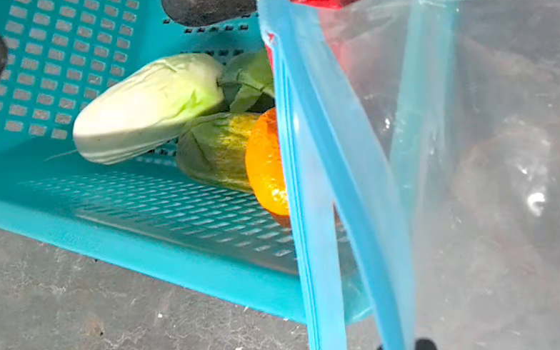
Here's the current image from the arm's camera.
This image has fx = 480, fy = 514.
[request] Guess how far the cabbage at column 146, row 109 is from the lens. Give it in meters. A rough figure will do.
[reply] 0.34
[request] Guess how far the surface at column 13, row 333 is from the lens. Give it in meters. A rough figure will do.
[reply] 0.50
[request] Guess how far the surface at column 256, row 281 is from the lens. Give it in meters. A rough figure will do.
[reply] 0.18
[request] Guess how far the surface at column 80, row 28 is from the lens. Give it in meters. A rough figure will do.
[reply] 0.41
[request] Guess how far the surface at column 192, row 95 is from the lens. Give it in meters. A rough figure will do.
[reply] 0.33
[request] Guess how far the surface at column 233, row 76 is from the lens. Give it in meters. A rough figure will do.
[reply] 0.32
